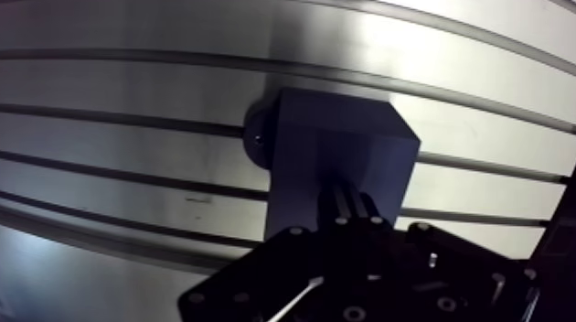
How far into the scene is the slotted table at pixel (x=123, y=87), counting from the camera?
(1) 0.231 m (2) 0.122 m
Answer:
(1) 0.231 m
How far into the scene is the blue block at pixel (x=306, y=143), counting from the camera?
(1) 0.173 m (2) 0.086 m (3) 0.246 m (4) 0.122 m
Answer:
(1) 0.173 m
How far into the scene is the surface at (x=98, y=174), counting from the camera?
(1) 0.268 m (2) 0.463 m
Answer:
(1) 0.268 m
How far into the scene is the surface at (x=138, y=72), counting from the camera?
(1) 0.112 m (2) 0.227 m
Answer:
(2) 0.227 m
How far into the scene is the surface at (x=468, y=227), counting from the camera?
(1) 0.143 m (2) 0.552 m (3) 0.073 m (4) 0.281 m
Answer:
(4) 0.281 m
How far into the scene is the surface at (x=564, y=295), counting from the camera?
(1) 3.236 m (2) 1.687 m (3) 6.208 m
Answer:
(2) 1.687 m
